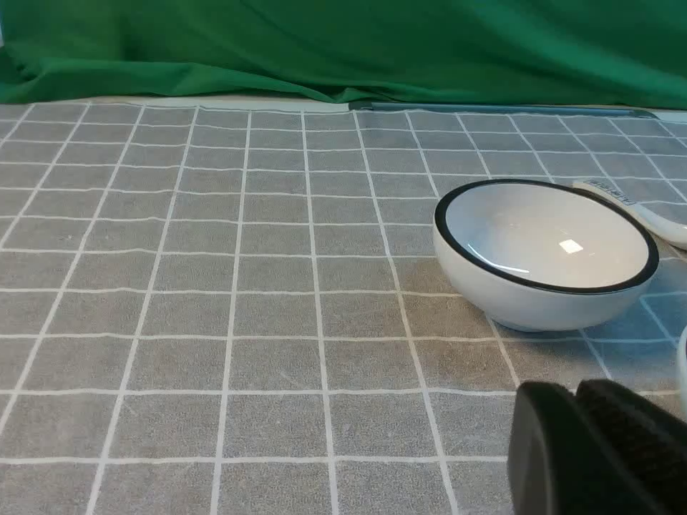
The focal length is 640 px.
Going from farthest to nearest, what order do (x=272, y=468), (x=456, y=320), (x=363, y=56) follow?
(x=363, y=56) > (x=456, y=320) > (x=272, y=468)

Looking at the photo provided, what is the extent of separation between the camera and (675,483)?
0.288 feet

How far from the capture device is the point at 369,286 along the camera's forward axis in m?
0.378

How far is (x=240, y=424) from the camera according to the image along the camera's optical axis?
285 mm

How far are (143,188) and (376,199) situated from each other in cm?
16.6

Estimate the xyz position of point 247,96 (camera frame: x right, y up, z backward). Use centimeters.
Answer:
(-9.0, 15.2, -60.7)

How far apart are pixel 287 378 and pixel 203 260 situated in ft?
0.362

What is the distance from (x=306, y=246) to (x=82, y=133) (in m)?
0.237

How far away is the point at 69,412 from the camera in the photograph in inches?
11.10

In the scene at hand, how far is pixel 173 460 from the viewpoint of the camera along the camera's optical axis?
26.7 centimetres

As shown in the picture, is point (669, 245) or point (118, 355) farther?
point (669, 245)

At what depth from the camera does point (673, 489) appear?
3.43 inches

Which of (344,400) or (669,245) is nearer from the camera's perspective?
(344,400)

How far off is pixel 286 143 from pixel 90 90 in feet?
0.628

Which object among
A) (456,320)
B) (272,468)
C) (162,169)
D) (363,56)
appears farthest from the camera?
(363,56)

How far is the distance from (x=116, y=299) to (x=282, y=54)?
1.099 feet

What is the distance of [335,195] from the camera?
1.528 ft

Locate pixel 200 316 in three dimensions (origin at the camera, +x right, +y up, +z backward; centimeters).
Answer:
(-7.7, -3.2, -34.3)

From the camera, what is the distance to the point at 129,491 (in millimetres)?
253

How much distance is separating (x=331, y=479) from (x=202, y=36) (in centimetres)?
45.1

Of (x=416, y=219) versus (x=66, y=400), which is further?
(x=416, y=219)

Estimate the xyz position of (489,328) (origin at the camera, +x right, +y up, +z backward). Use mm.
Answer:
(79, -39, -355)

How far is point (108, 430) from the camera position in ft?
0.905
